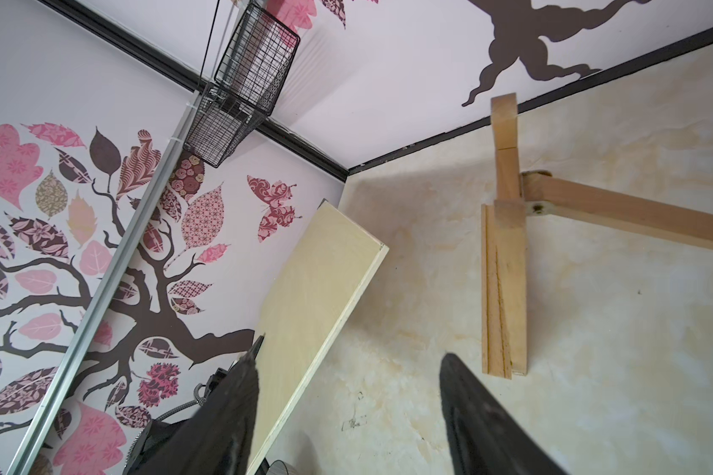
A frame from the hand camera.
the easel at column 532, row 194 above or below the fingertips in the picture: above
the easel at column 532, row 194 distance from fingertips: 6.1 inches
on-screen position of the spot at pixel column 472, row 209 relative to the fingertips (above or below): above
